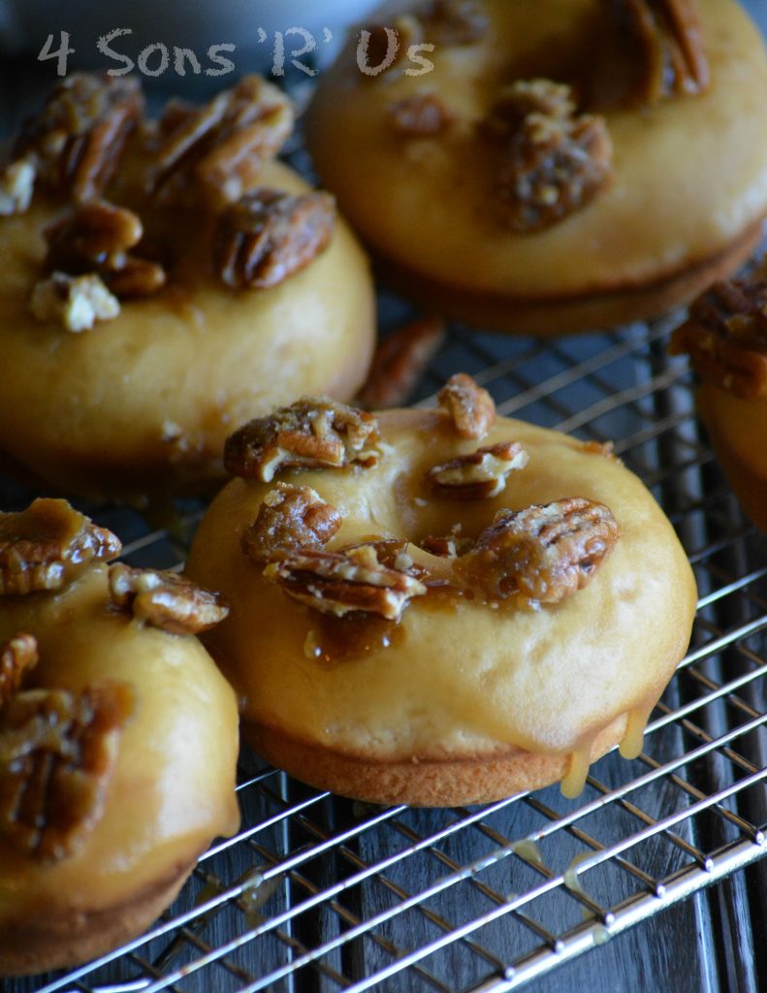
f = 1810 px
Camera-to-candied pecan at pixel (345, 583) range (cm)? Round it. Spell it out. Thirty centimetres.
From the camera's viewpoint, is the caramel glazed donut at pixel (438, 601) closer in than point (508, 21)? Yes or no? Yes.
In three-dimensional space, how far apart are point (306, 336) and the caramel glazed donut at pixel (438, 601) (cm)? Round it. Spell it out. Eight centimetres.
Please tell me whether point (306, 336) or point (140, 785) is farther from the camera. Point (306, 336).
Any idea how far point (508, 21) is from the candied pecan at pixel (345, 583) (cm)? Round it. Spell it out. Seventeen centimetres.
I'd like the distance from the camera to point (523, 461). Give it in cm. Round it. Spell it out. Thirty-three centimetres.
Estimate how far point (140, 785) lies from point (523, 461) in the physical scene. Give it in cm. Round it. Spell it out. Nine centimetres.
